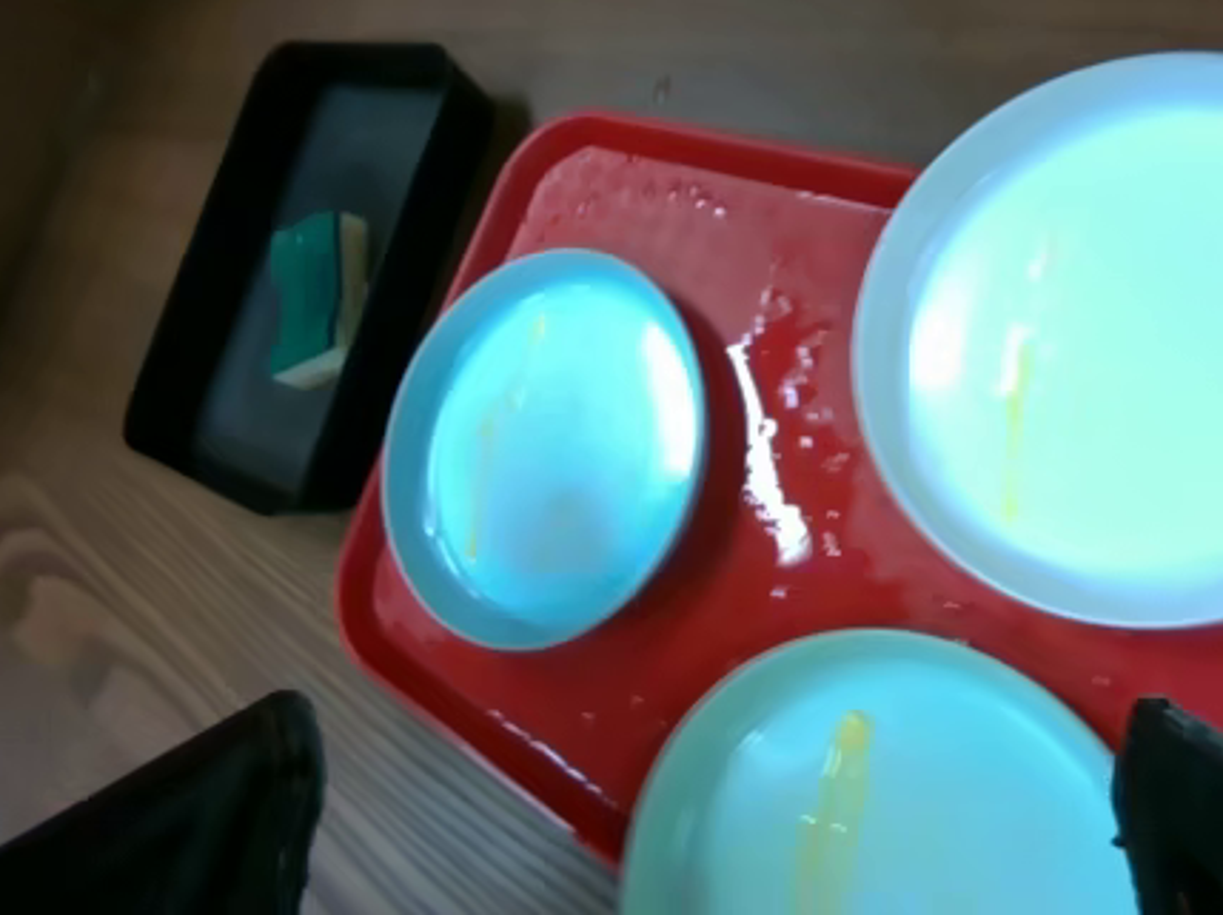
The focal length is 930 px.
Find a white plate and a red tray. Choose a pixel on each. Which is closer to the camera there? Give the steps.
White plate: pixel (1173, 320), depth ~ 31.5 cm
Red tray: pixel (742, 218), depth ~ 42.0 cm
Comparison: 31.5 < 42.0
Closer to the camera: white plate
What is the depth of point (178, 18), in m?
0.733
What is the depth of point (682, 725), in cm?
34.6
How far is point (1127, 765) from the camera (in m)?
0.093
